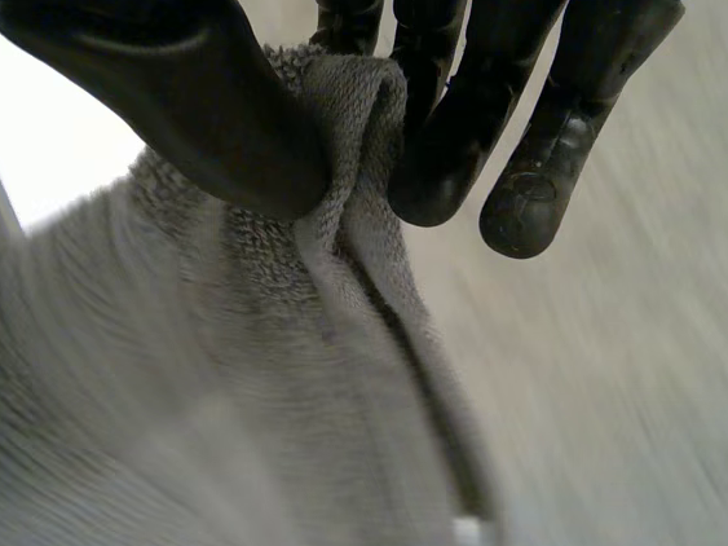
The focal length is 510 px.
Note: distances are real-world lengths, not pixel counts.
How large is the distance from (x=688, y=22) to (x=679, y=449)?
0.437 metres

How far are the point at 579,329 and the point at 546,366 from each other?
57mm

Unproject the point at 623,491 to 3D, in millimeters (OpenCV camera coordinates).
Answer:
(293, 246, 579)

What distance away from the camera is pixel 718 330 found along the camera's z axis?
52.0cm

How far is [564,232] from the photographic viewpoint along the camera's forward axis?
0.550 metres

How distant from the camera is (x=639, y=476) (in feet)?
1.873

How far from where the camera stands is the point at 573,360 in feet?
1.871

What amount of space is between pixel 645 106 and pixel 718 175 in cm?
9.7

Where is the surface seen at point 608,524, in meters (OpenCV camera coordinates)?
(0.281, 0.289, 0.592)

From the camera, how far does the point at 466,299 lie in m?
0.598

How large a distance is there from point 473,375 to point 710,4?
0.446 m

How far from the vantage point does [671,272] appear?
0.523 m

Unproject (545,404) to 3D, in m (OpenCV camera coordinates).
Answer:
(0.208, 0.151, 0.590)

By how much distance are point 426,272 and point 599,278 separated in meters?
0.189

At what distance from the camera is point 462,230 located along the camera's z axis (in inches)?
23.01

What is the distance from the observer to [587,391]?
572 mm

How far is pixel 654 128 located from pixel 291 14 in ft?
1.396

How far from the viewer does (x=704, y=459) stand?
54.7 cm
